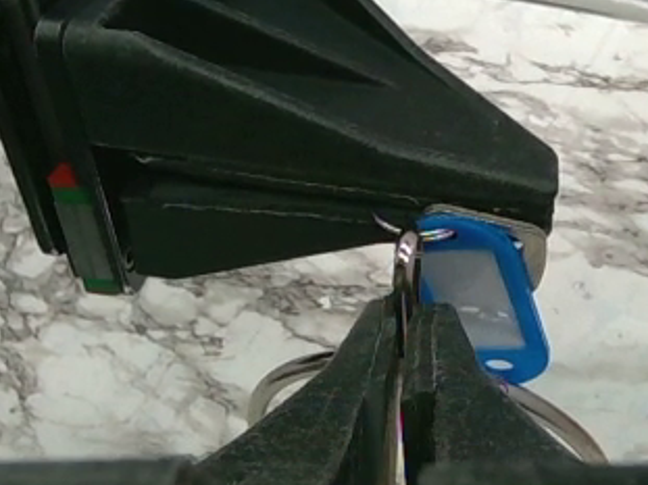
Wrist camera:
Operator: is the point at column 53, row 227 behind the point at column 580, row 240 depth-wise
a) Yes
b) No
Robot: b
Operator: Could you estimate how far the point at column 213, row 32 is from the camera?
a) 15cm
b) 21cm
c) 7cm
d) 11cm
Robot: a
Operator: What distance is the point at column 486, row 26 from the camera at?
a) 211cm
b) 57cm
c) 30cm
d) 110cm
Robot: b
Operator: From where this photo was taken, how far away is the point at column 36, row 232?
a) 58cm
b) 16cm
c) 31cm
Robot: b
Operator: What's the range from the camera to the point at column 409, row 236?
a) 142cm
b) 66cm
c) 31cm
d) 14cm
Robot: d
